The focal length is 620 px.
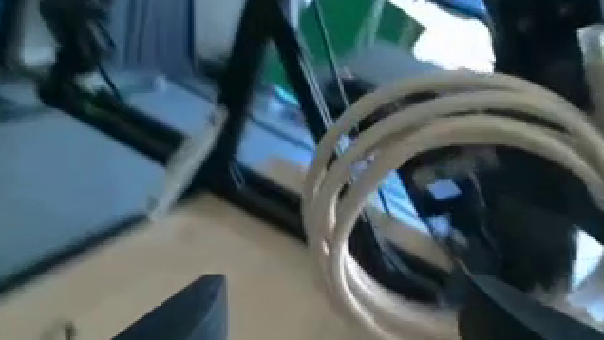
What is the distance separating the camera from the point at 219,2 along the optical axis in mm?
3568

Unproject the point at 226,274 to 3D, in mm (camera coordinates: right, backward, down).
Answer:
(-76, -616, 106)

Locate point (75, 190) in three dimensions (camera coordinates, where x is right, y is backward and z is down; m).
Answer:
(-0.827, -2.226, 0.077)

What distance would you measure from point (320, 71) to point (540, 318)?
62.3 centimetres

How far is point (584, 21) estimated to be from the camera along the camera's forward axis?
0.284m

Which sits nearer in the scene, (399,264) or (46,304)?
(46,304)

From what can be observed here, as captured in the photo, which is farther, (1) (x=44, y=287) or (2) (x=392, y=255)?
(2) (x=392, y=255)

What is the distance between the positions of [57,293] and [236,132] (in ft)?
0.934

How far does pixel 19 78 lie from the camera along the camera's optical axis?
9.618ft

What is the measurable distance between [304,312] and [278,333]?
0.050 metres

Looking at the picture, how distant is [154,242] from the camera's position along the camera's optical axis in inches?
24.64

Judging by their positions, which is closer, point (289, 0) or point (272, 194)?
point (289, 0)

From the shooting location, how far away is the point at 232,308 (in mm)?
571

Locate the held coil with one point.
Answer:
(473, 175)

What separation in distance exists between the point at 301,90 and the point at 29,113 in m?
2.327

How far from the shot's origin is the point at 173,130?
83.1 cm

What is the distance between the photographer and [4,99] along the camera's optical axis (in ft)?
8.842

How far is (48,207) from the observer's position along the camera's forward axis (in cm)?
207.6
